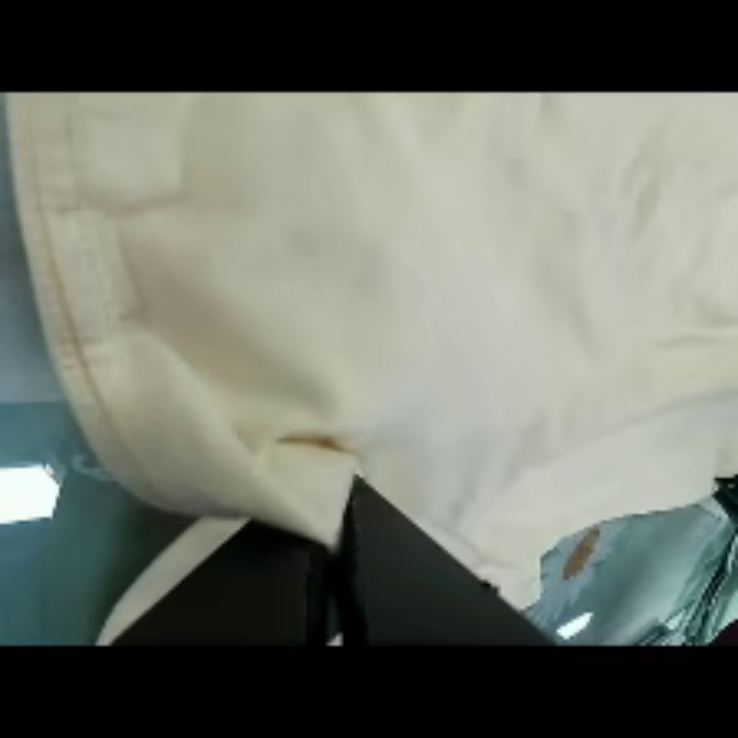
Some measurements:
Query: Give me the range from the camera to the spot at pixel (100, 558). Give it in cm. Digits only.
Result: 20.9
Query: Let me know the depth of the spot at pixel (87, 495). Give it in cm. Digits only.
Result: 19.6
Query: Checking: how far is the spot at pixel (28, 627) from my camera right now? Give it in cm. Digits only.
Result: 20.2
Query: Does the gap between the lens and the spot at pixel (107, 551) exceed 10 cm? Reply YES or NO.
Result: YES
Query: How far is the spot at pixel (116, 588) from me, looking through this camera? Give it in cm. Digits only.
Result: 21.7
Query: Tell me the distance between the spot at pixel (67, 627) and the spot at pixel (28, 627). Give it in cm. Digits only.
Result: 1.2
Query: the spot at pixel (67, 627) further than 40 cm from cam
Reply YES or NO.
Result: NO
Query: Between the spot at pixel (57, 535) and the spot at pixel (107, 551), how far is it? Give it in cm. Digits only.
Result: 1.7
